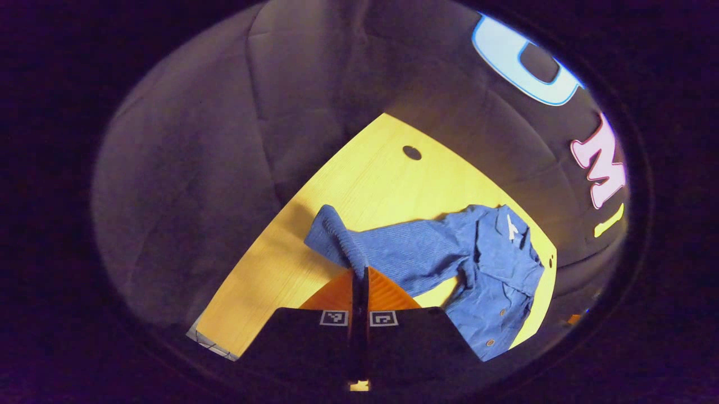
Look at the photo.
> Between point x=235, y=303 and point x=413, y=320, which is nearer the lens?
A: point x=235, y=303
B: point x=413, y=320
B
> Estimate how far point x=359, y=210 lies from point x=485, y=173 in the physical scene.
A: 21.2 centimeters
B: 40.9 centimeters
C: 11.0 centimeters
B
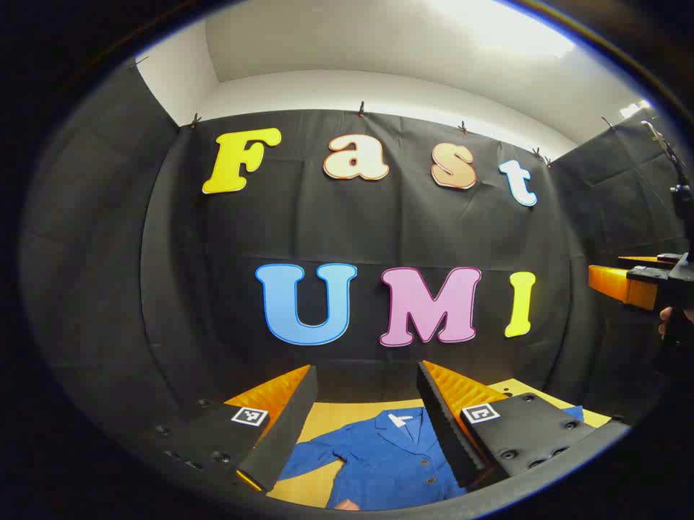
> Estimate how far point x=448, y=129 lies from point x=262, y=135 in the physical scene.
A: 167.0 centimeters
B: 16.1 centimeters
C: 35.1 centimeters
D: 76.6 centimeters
D
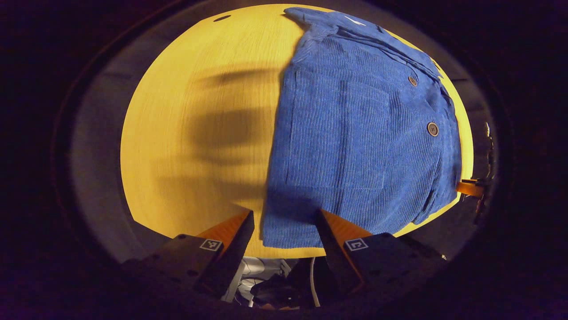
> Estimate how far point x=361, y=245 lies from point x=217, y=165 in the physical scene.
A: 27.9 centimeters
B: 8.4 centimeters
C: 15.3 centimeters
C
